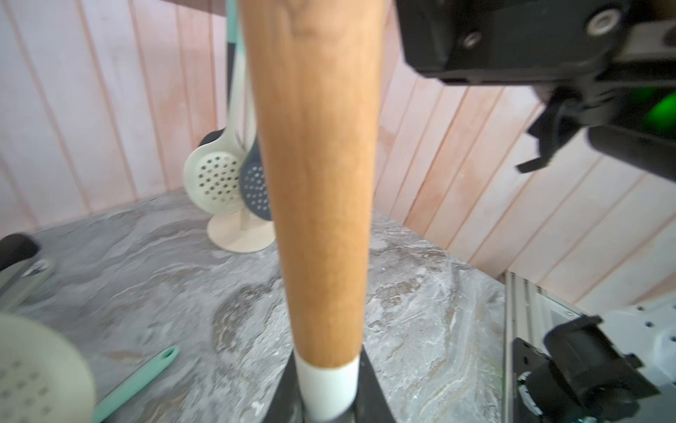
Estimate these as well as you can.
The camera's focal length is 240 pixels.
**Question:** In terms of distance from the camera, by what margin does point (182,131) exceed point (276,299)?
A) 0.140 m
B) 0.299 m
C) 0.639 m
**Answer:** A)

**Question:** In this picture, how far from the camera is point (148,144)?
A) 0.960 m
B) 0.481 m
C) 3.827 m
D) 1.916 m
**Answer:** B)

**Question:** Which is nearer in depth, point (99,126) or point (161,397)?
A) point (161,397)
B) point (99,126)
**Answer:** A)

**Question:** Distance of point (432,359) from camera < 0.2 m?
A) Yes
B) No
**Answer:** B)

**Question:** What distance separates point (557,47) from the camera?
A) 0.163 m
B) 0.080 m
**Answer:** B)

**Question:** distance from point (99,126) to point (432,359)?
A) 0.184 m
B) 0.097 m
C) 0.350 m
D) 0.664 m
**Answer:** D)

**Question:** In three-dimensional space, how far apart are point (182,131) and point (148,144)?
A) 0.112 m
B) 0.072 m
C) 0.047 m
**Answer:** B)

